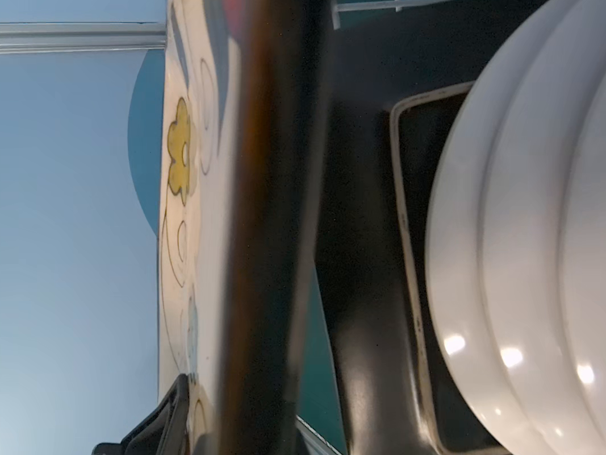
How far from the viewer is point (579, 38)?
0.390ft

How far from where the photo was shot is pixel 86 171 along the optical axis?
25.56 inches

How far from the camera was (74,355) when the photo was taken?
24.97 inches

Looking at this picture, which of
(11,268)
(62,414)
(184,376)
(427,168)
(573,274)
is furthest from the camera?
(62,414)

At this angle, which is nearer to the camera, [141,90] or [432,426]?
[432,426]

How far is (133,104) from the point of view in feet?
2.29

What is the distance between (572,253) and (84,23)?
755 mm

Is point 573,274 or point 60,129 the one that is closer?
point 573,274

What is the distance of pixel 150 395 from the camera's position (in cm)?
71.1

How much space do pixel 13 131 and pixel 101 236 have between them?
0.729 ft

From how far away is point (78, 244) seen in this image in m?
0.64

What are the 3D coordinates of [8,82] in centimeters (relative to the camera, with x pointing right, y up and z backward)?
(-50.3, 23.2, -58.0)

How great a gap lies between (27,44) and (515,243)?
0.76 metres

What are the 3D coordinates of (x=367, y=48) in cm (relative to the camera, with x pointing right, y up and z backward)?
(2.2, 6.2, -14.9)

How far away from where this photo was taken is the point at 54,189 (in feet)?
2.03

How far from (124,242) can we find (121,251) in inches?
0.70

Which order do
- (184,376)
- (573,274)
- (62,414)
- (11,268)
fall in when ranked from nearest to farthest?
(573,274) → (184,376) → (11,268) → (62,414)

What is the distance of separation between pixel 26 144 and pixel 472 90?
710mm

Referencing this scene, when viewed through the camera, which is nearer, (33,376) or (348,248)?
(348,248)

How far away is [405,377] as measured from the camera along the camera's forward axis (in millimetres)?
163

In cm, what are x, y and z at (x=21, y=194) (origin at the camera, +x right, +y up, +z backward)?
(-48.9, 5.5, -58.9)

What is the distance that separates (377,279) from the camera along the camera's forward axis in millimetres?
159
